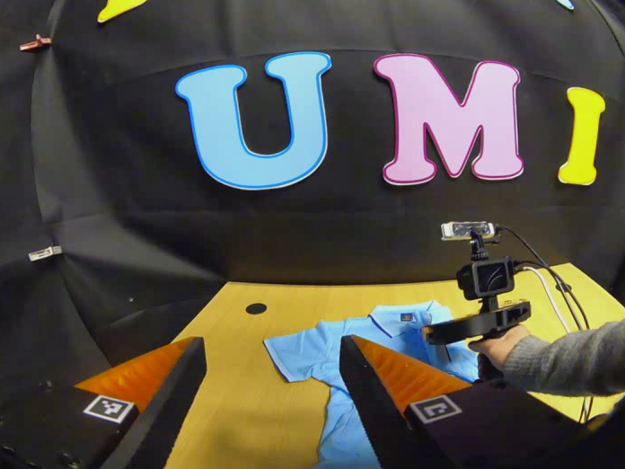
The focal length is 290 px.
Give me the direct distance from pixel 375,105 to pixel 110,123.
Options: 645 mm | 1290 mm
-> 645 mm
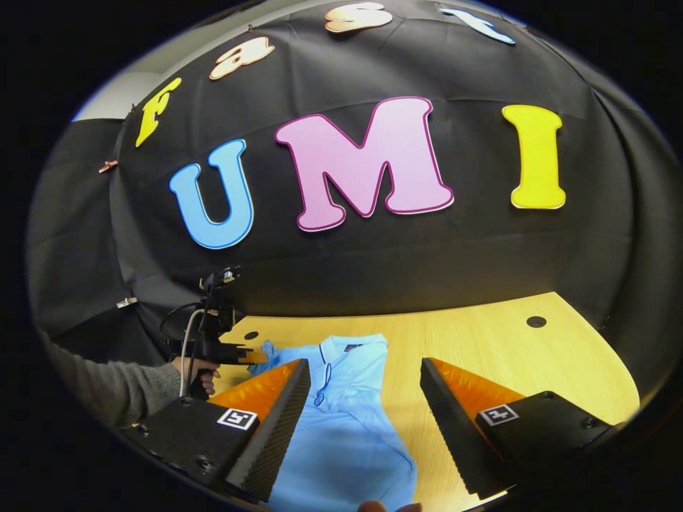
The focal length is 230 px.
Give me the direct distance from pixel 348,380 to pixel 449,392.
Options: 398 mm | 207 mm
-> 398 mm
